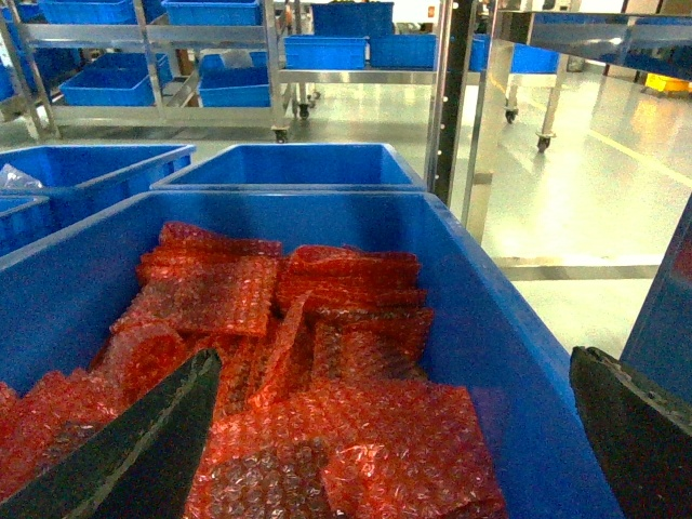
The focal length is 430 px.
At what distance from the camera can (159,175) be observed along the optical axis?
76.8 centimetres

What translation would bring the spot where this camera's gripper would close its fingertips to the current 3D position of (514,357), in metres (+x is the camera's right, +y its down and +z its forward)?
(0.073, 0.021, 0.120)

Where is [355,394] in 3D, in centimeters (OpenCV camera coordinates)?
(0.1, 7.7, 27.2)

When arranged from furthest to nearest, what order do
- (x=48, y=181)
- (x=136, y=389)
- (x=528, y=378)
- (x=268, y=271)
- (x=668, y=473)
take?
(x=48, y=181)
(x=268, y=271)
(x=136, y=389)
(x=528, y=378)
(x=668, y=473)

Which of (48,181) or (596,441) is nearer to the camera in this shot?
(596,441)

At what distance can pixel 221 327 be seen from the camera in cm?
35.9

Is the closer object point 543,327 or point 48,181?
point 543,327

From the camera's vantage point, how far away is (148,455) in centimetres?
7.0

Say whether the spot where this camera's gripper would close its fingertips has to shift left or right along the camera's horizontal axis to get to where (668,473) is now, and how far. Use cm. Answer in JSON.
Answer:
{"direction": "right", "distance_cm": 4.5}

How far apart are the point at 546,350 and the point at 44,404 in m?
0.27

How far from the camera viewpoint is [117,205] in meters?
0.44

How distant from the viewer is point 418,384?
287 millimetres

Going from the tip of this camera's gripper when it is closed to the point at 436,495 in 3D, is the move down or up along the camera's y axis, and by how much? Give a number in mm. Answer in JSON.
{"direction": "down", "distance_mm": 85}

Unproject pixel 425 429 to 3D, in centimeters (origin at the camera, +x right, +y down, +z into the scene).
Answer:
(4.1, 9.0, 24.5)

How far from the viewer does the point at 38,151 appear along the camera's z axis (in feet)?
2.98

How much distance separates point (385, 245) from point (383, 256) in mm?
84

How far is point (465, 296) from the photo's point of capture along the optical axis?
31.0 cm

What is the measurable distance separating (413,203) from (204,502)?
386 millimetres

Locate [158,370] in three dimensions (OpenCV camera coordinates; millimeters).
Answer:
(-138, 71, 309)

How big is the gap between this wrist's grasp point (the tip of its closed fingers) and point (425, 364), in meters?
0.34

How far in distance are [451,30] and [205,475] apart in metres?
0.71

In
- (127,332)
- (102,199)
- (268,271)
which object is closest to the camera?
(127,332)

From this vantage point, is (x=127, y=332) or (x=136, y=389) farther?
(x=127, y=332)

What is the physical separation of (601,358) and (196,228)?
450 mm

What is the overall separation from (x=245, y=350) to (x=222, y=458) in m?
0.13

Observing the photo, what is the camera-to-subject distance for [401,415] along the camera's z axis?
25.5 centimetres

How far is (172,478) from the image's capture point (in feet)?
0.26
